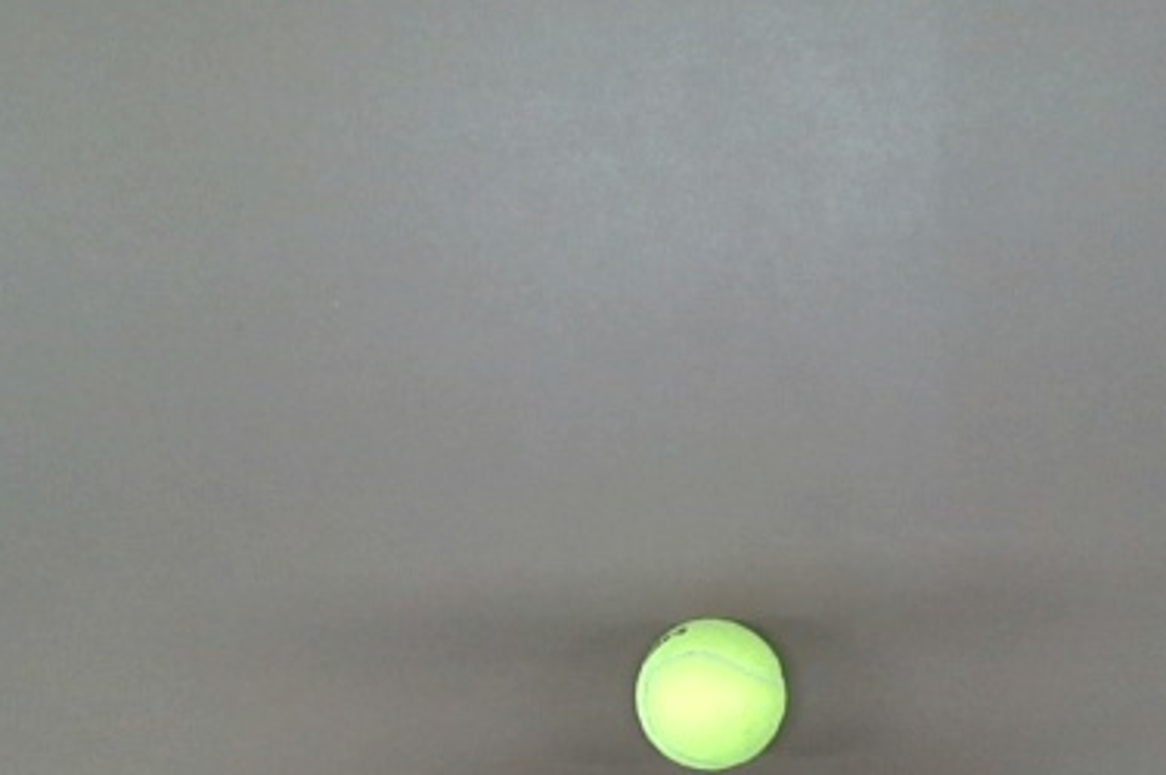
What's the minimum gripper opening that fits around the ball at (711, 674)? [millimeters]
64 millimeters
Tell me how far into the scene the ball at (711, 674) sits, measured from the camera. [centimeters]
50.5 centimeters
